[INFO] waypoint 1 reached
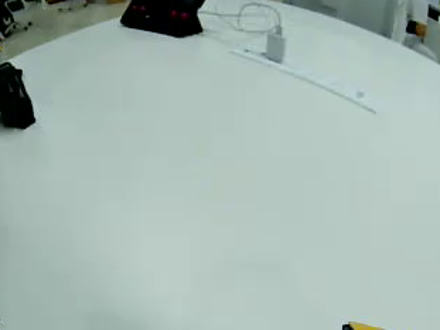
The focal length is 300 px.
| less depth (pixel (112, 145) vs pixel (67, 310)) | Pixel (67, 310) |
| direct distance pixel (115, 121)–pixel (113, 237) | 6.9 in |
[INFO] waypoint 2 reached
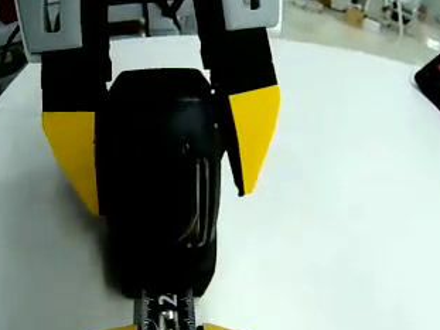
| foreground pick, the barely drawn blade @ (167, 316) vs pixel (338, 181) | The barely drawn blade @ (167, 316) |
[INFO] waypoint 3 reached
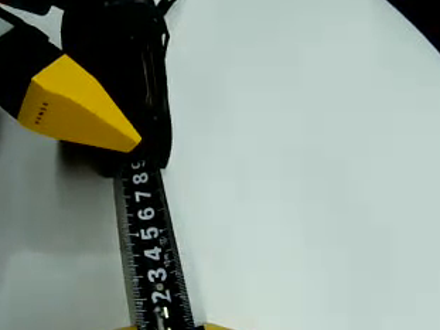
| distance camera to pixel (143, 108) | 5.3 in |
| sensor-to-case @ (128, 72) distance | 5.0 in |
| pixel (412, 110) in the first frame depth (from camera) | 17.9 in |
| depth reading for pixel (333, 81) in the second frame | 12.9 in |
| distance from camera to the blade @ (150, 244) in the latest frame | 4.7 in |
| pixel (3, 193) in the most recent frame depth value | 5.9 in |
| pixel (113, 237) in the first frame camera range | 9.5 in |
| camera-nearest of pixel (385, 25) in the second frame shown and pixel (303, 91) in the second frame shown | Pixel (303, 91) in the second frame shown |
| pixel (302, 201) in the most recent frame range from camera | 6.3 in |
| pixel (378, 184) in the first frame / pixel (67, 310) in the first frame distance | 13.1 in |
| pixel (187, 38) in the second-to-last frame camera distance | 16.7 in |
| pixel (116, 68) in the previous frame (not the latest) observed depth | 13.1 in |
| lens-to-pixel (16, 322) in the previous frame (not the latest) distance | 4.4 in |
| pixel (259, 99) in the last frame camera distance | 7.7 in |
